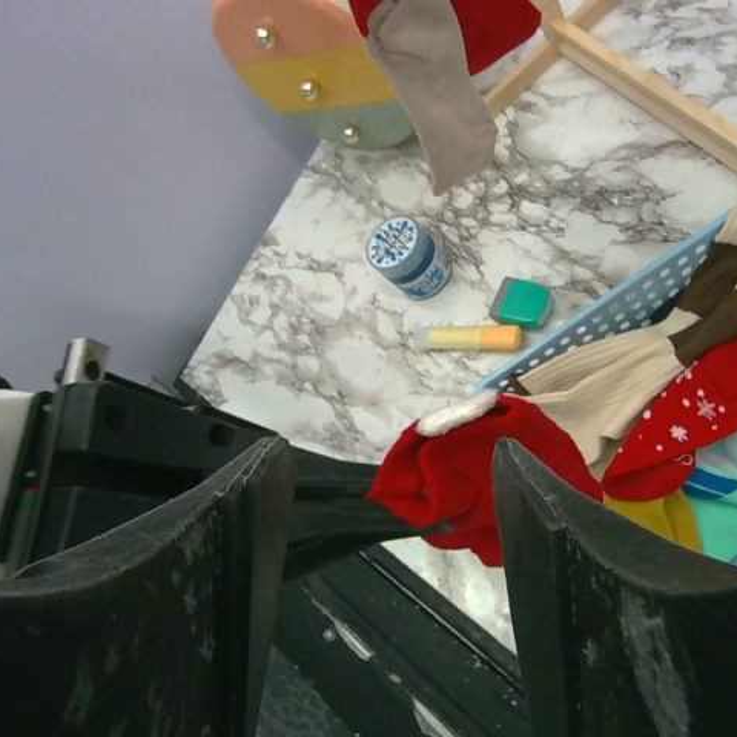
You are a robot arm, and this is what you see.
| the yellow stick at pixel (478, 337) side relative to gripper (left/right) | Right. |
| Euclidean distance to the basket at pixel (639, 300) from fingertips | 37.4 cm. |
| the held red sock at pixel (478, 469) left-right offset | Right: 2.8 cm. |
| lateral correction for the teal block at pixel (521, 301) | Right: 10.9 cm. |
